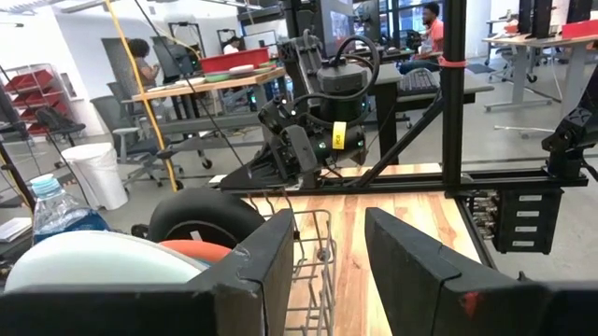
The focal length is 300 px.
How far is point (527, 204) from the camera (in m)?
0.751
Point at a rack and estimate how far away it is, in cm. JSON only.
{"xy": [34, 88], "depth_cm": 406.1}
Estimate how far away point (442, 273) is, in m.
0.062
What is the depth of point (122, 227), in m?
2.339
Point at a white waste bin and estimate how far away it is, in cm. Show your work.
Location: (90, 158)
Endpoints: (85, 145), (116, 207)
Size in pixels = sqrt((116 - 85)^2 + (207 - 145)^2) = 69 px
Actual size ≈ 59.8 cm
Depth = focal length * actual size / size in pixels = 300 * 59.8 / 69 = 260.0 cm
